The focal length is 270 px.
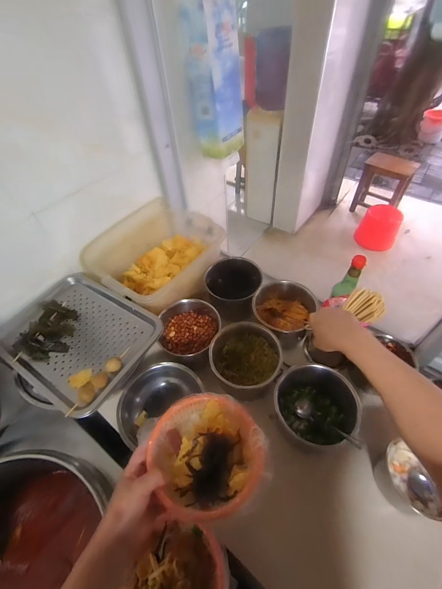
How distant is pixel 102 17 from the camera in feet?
1.918

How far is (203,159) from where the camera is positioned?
0.988 m

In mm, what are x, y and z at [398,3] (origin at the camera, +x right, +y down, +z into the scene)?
(999, -1640, 1548)

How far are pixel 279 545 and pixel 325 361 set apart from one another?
1.333 ft

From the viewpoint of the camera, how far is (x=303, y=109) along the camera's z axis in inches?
66.57

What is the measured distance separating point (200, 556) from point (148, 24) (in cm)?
108.6

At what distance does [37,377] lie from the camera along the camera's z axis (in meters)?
0.570

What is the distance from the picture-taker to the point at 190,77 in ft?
2.601

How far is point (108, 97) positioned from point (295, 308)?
714 mm

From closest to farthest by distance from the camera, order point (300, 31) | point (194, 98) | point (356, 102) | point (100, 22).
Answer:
point (100, 22), point (194, 98), point (300, 31), point (356, 102)

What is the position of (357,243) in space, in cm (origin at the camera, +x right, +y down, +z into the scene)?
(112.9, -41.8, 227.1)

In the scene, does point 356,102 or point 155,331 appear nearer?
point 155,331

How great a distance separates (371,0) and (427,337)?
2.216m

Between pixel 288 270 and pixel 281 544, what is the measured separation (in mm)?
1895

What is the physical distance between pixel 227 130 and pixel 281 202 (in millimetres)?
1429

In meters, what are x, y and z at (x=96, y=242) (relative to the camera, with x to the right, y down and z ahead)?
(-0.357, -0.150, 0.788)

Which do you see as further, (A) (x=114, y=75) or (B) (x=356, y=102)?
(B) (x=356, y=102)

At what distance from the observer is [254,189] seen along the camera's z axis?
2.307 meters

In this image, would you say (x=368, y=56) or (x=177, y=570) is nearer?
(x=177, y=570)

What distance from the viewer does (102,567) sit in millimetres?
340

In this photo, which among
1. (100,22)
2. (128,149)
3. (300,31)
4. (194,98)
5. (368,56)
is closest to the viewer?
(100,22)

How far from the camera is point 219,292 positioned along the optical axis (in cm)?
87.1

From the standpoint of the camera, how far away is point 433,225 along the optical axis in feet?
7.190
